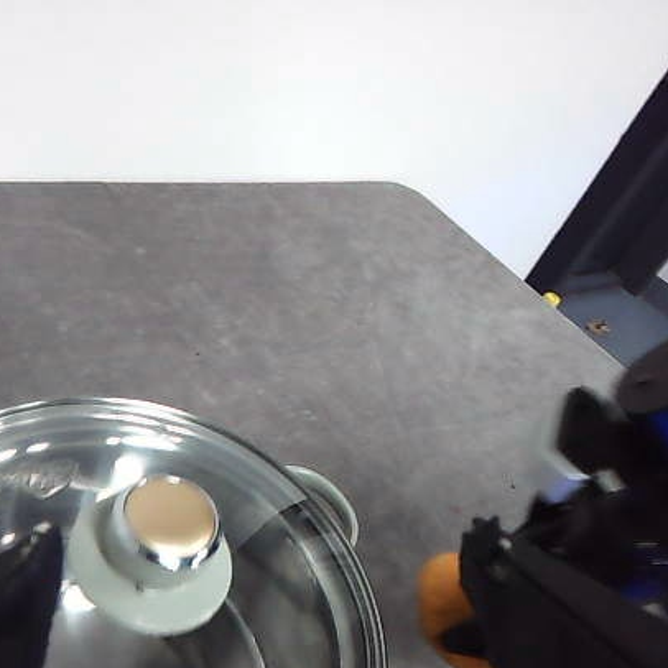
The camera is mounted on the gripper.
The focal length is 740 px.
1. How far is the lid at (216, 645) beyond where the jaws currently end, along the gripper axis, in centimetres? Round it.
26 cm
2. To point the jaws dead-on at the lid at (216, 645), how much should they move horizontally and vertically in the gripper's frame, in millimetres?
29 mm left; 230 mm down
